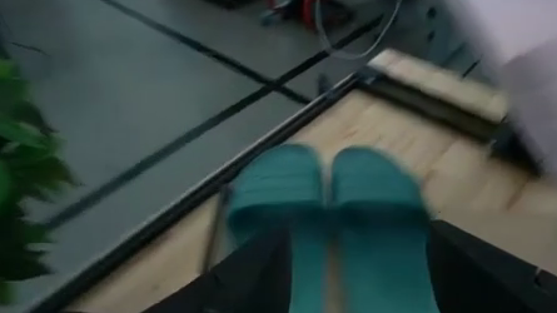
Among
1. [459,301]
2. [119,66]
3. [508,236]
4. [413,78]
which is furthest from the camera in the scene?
[119,66]

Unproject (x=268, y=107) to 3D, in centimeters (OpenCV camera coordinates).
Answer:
(-4.8, -26.9, 225.6)

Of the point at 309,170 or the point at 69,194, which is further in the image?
the point at 69,194

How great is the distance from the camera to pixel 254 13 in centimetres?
312.0

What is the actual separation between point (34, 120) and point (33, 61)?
276.8cm

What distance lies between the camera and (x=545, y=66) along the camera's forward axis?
22.8 centimetres

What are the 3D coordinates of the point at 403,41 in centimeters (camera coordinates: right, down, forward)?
(86.4, -78.8, 273.7)

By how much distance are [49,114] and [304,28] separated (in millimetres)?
1696

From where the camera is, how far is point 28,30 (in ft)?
9.678

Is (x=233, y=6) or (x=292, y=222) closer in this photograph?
(x=292, y=222)

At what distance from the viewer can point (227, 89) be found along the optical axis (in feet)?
7.878

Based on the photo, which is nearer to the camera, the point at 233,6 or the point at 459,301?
the point at 459,301

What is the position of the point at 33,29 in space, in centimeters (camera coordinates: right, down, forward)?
(-165.2, -85.9, 296.5)

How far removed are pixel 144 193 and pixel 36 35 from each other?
1767 mm

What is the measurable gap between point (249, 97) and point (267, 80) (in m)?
0.198

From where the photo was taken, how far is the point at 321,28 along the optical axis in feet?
9.553

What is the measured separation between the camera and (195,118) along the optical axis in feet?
7.253

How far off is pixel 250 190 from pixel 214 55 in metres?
2.399

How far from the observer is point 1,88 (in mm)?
250

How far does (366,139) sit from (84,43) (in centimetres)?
259.3

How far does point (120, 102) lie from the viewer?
91.80 inches

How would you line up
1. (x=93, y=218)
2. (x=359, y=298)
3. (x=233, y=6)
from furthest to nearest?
(x=233, y=6)
(x=93, y=218)
(x=359, y=298)

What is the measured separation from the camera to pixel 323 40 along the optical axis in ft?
9.176
